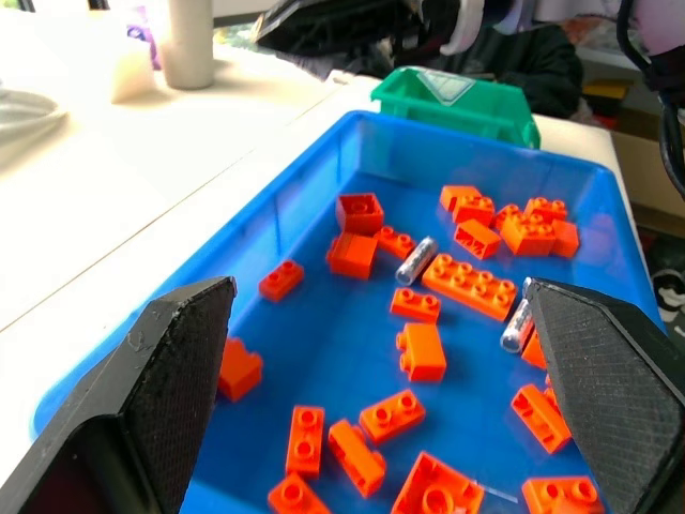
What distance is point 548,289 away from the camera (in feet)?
0.299

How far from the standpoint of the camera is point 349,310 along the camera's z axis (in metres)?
0.273

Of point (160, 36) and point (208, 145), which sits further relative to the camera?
point (160, 36)

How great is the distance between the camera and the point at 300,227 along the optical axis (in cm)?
31.6

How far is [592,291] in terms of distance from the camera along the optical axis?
8.4 cm

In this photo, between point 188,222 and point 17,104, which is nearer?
point 188,222

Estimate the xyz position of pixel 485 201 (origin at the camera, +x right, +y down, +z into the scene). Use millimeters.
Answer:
(122, -49, 355)

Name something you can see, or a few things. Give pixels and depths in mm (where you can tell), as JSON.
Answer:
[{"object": "green bin", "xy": [454, 103]}, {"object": "tray", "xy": [343, 402], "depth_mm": 222}]

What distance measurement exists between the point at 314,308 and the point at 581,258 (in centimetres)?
20.6

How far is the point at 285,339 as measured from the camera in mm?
250

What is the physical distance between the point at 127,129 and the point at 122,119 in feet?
0.092

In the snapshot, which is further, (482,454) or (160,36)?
(160,36)

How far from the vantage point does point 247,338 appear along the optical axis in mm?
248

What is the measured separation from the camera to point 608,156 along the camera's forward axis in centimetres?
52.9

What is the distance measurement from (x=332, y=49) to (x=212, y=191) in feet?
0.620

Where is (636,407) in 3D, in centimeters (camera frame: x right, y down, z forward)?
(4.6, 2.3, 6.4)

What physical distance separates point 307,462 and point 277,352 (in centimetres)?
7.1

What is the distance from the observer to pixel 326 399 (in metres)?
0.222
